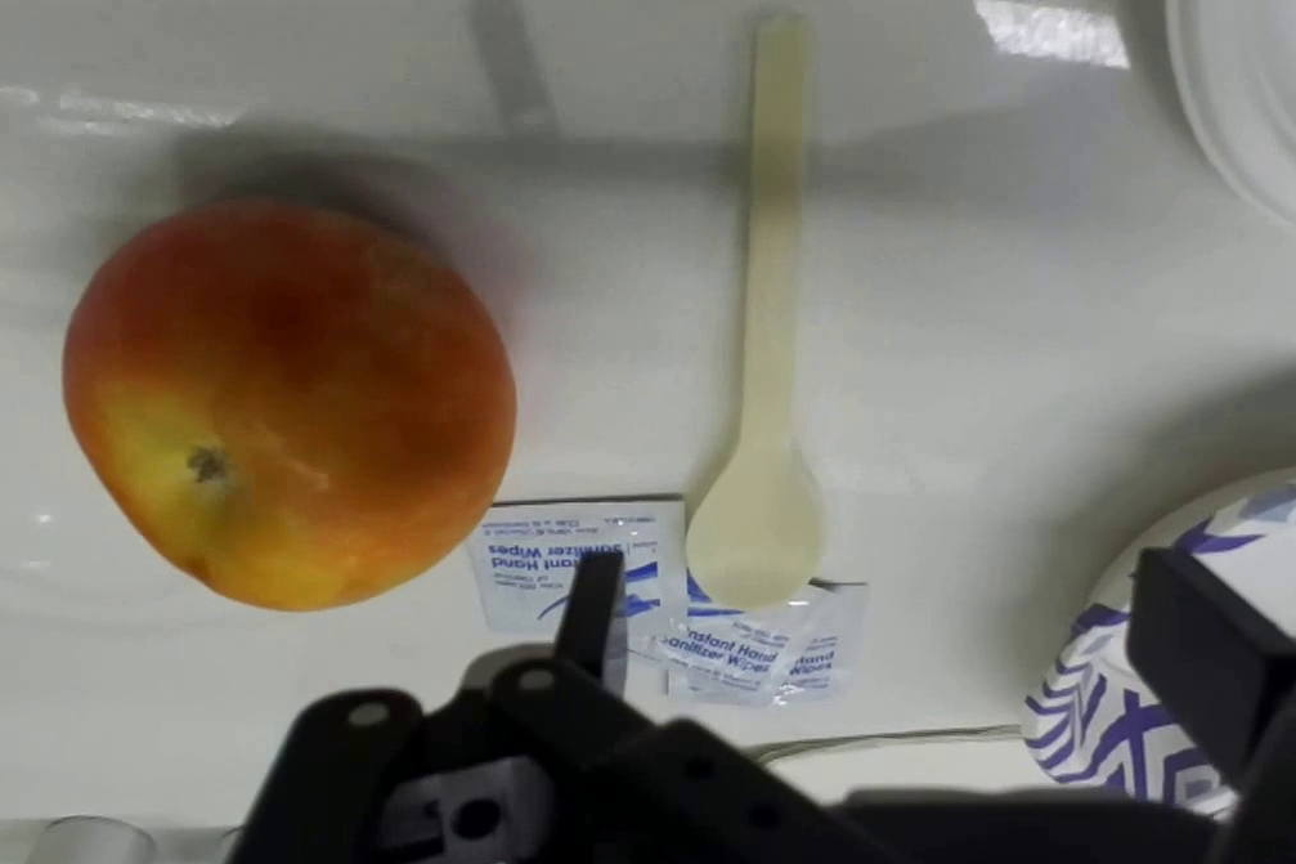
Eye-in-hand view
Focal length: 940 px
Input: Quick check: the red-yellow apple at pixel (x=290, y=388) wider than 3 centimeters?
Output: yes
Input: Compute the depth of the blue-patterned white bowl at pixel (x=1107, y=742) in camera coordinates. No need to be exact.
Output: about 29 centimeters
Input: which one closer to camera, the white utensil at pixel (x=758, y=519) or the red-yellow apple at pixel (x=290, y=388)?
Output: the red-yellow apple
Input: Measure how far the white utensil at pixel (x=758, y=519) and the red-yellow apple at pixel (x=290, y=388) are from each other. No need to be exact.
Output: about 13 centimeters
